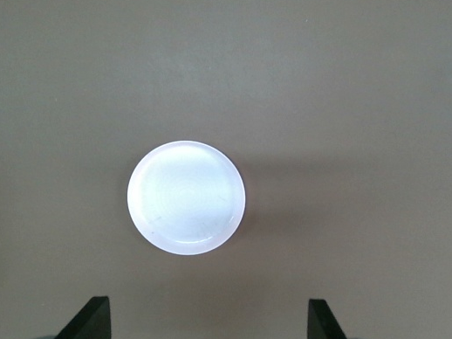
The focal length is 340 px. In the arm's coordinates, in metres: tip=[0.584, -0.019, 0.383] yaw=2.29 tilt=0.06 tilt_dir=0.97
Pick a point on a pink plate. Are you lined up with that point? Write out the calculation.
Pink plate: at (186, 197)
Spot straight below the gripper: (221, 180)
Error right in the image: about -0.057 m
Error up in the image: about -0.029 m
Image right, in the arm's axes = (cos(yaw), sin(yaw)) = (cos(2.29), sin(2.29)) = (-0.659, 0.752)
Image up, in the arm's axes = (-sin(yaw), cos(yaw)) = (-0.752, -0.659)
Move = error right * image right + error up * image up = -0.057 * (-0.659, 0.752) + (-0.029) * (-0.752, -0.659) = (0.059, -0.024) m
Target = tip + move = (0.584, -0.019) + (0.059, -0.024) = (0.643, -0.043) m
Length of the move = sqrt(0.059^2 + (-0.024)^2) = 0.064 m
Lined up (within 0.02 m)? 0.064 >= 0.02, so no
